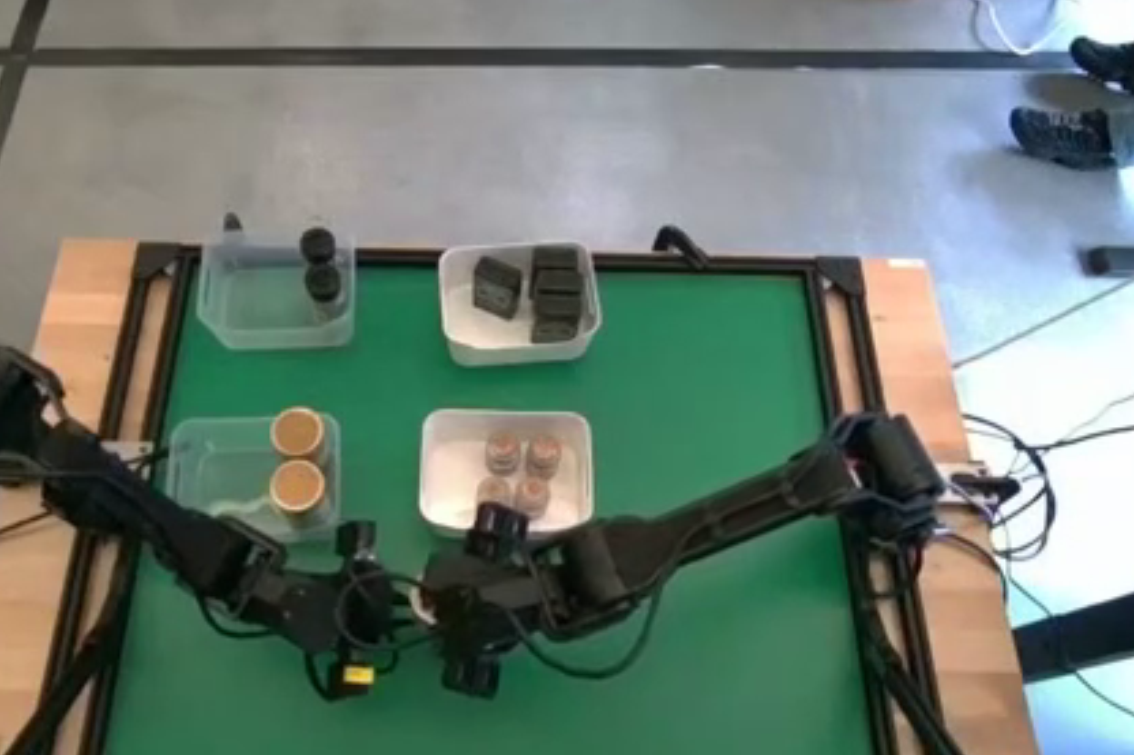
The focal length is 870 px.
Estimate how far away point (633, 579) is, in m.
0.673
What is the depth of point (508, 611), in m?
0.687
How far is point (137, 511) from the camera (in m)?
0.740
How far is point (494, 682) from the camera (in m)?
0.803
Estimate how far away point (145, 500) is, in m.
0.744
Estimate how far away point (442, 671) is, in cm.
79.3
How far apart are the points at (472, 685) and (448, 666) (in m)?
0.028
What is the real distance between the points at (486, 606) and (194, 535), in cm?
28.8
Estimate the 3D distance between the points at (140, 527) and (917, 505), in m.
0.635
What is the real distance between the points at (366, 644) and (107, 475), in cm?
32.2
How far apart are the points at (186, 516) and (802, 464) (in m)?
0.524
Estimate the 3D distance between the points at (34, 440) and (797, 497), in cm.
64.8
